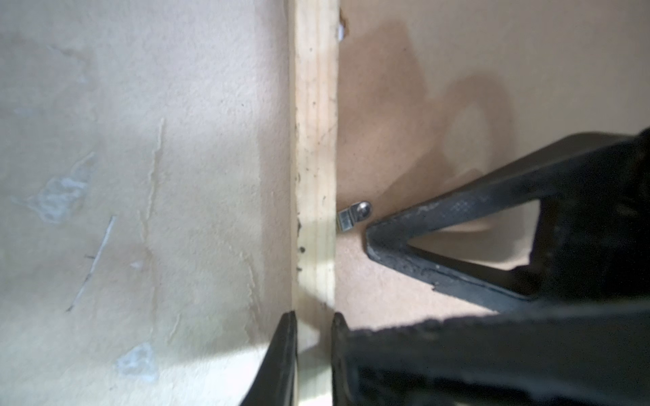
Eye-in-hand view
<question>Identify whether the end effector should move up or down in the wrist image to point at the board @ (563, 52).</question>
<answer>up</answer>
<question>How far ahead along the tool axis is the board @ (563, 52) from the TCP, in cm?</question>
<answer>roughly 6.5 centimetres</answer>
<question>Does the board @ (563, 52) lie on the left-hand or right-hand side of the gripper?</question>
<answer>right</answer>
